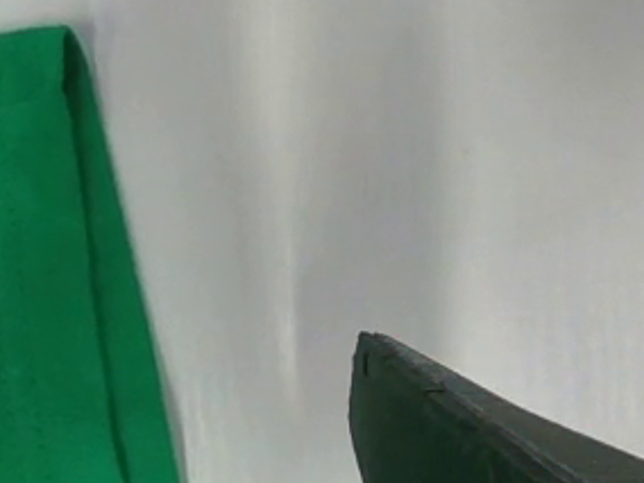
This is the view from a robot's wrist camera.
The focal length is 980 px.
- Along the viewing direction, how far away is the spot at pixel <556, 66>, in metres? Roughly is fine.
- 0.20 m.
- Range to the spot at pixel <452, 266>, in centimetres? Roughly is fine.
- 20 cm.
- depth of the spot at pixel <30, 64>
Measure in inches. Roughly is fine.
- 7 in.
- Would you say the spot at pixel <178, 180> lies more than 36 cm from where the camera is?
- No.
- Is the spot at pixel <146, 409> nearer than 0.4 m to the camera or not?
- Yes.
